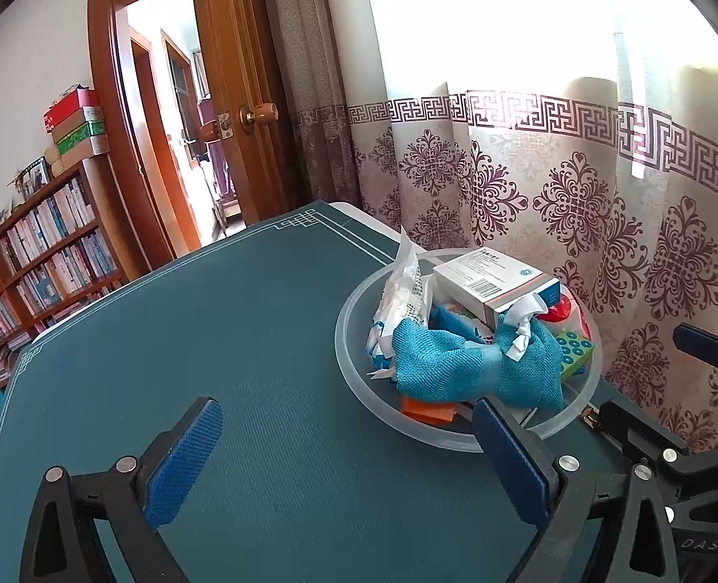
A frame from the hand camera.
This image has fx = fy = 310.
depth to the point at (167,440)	7.3 cm
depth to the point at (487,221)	37.8 cm
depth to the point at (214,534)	14.1 cm
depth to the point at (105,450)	19.1 cm
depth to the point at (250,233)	53.5 cm
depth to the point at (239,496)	16.7 cm
